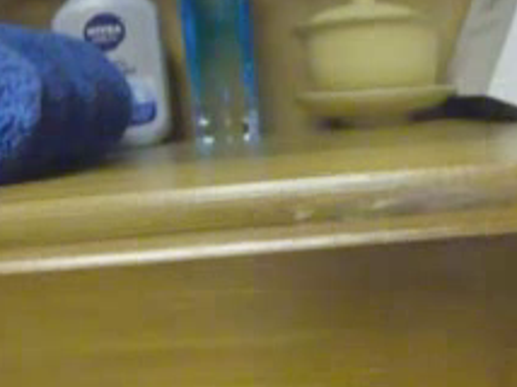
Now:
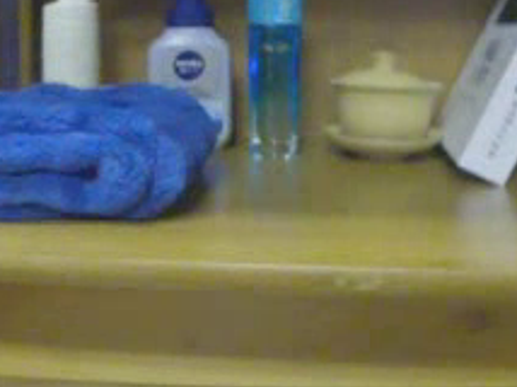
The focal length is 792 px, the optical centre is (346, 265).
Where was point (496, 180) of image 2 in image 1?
out of view
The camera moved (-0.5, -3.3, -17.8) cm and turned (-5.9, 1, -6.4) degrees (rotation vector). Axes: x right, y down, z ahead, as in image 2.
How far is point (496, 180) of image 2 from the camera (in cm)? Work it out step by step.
Match in image 1: out of view, so can't triangulate
Depth by eye: about 48.6 cm
